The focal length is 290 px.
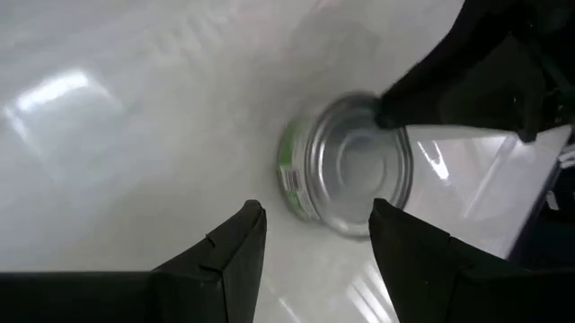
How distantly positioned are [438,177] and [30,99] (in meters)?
0.279

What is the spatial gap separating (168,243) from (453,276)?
0.125 m

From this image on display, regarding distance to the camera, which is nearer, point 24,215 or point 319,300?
point 24,215

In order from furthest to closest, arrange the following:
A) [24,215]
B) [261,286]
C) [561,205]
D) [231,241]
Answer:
[561,205] > [261,286] > [24,215] > [231,241]

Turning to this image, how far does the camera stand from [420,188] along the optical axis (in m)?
0.243

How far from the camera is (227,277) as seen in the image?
6.2 cm

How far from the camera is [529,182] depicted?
35.6cm

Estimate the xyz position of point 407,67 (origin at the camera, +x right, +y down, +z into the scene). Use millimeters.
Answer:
(95, -79, 236)

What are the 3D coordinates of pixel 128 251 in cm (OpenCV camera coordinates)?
(-7.4, 4.0, 13.3)

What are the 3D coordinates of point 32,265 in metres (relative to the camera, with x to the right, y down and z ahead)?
(-0.103, 0.041, 0.115)

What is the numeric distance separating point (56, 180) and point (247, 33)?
4.63 inches

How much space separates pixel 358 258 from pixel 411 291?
13.7 cm

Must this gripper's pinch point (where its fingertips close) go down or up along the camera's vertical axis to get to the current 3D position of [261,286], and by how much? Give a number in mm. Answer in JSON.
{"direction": "down", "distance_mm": 52}

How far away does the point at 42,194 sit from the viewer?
0.384 feet

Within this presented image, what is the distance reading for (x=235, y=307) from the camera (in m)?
0.068

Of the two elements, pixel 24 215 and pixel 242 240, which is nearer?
pixel 242 240

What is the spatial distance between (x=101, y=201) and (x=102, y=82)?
0.053 meters

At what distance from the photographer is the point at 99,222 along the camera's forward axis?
0.417 ft

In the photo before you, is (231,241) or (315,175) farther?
(315,175)

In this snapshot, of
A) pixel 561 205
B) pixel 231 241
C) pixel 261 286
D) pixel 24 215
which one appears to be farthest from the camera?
pixel 561 205

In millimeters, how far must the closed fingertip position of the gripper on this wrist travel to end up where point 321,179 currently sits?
47

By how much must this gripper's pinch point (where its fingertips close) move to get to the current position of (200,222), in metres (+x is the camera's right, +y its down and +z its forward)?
(-0.056, 0.011, 0.040)

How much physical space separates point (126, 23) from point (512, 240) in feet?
1.363

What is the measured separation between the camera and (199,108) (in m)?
0.150

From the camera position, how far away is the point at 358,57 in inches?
8.21

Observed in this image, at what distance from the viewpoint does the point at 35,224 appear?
0.116m

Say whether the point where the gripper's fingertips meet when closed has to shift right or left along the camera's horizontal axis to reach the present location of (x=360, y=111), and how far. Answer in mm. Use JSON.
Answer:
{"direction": "right", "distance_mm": 31}
